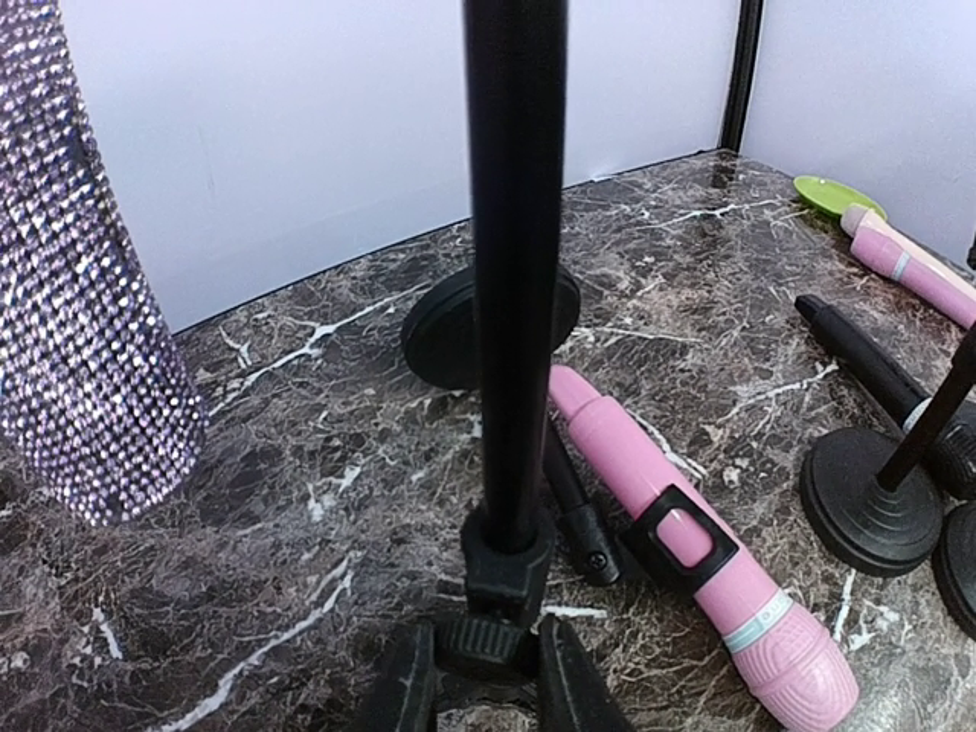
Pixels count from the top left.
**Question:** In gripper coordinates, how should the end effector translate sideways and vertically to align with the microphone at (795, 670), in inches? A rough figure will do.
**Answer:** You'd move 5 in right and 4 in down.

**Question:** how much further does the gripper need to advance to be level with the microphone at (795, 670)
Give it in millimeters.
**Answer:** Approximately 39 mm.

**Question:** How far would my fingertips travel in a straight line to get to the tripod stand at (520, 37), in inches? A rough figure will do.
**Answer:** About 4 in from the tripod stand at (520, 37).

